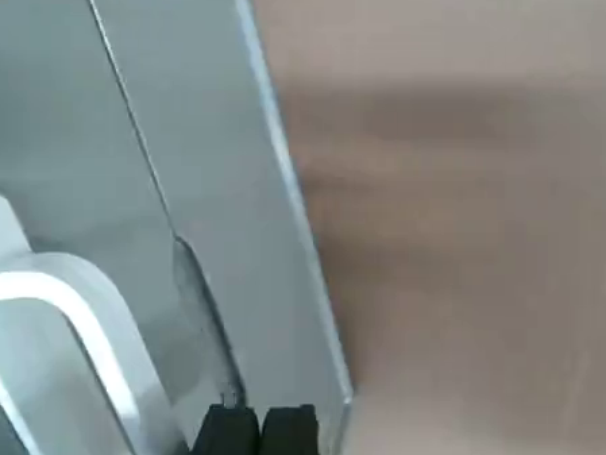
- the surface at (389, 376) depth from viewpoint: 424 mm
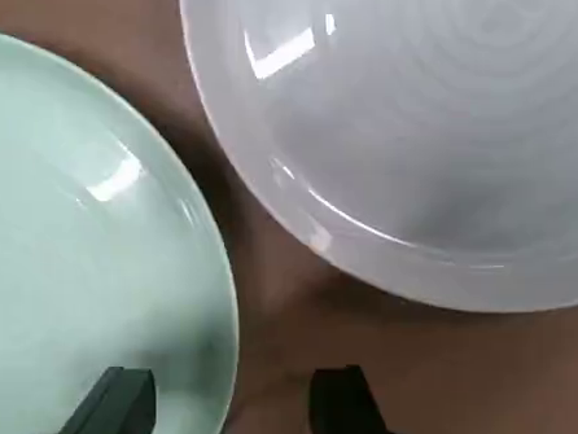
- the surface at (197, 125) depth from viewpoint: 163 mm
